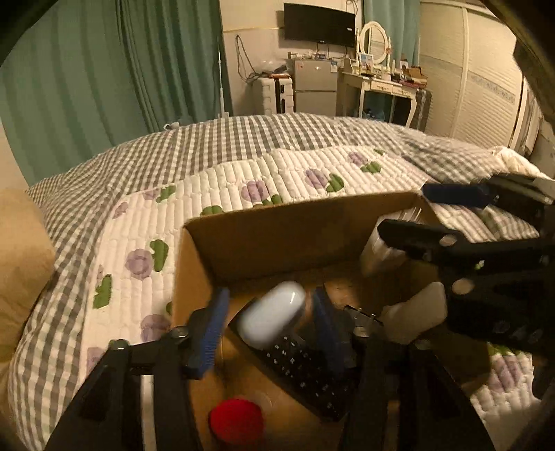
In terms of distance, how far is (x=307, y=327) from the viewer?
0.189 metres

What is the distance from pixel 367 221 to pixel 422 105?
2473 mm

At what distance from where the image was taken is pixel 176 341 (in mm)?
64

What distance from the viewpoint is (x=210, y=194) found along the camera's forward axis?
0.314m

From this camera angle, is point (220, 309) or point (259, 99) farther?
point (259, 99)

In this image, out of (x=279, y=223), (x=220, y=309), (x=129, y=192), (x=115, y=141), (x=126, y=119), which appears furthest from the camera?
(x=126, y=119)

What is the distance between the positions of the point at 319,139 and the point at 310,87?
1527 mm

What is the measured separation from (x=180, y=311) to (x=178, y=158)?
1.180 ft

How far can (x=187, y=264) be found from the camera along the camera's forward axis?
14.8 centimetres

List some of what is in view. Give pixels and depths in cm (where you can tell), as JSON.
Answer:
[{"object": "open cardboard box", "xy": [294, 229], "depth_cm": 18.0}, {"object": "pale blue oval case", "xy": [272, 319]}, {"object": "grey checked bedspread", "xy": [146, 159], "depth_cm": 38.4}, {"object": "red cap", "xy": [236, 421]}, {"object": "black remote", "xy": [302, 367], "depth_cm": 16.5}]

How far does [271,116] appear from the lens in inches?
18.11

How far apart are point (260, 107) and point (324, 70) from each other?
66.1 centimetres

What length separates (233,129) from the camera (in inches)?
16.82

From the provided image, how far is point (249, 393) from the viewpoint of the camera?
16.3cm

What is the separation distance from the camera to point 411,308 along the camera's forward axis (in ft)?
0.461

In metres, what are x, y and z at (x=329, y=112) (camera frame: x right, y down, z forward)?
(0.561, -1.151, 1.673)

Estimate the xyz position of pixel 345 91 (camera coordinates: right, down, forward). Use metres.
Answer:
(0.764, -1.461, 1.667)

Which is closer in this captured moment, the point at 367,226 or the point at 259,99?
the point at 367,226
